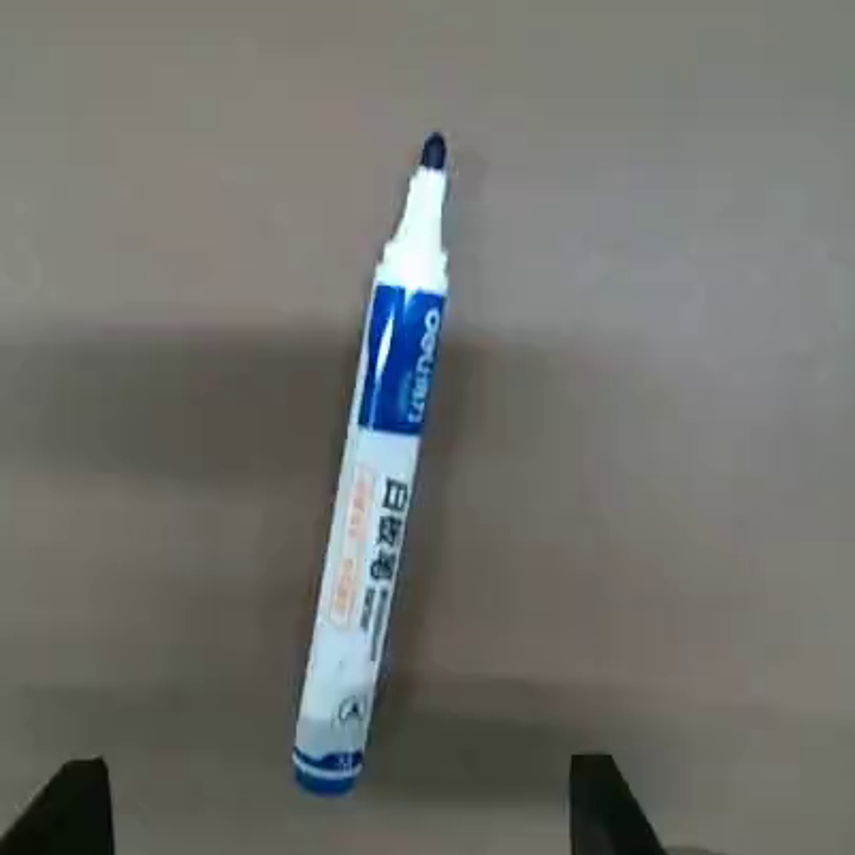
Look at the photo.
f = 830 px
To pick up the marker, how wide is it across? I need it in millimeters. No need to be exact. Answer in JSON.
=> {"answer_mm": 15}
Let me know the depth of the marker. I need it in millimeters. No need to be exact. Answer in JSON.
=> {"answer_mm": 165}
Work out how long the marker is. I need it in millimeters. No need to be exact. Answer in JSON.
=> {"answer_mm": 137}
